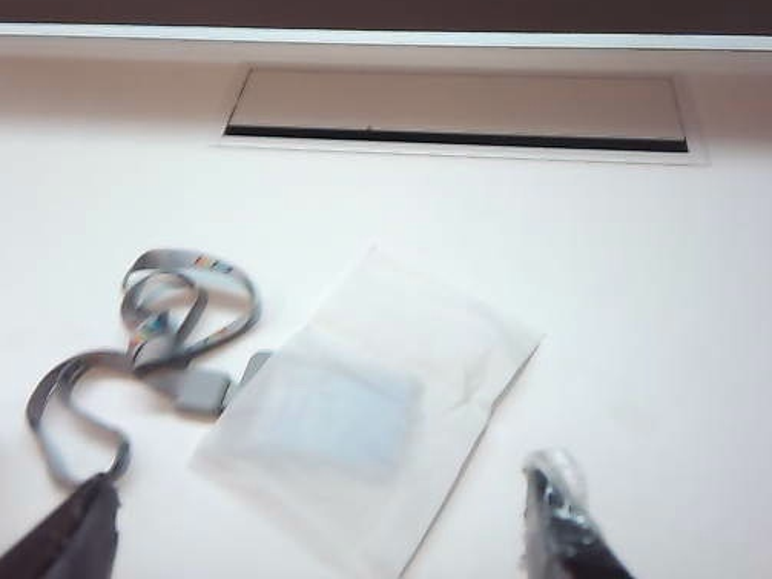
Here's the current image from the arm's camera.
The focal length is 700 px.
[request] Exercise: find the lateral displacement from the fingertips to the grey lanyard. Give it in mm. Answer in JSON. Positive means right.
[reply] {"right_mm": -135}
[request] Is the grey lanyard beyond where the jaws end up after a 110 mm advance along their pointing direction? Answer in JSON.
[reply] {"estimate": true}
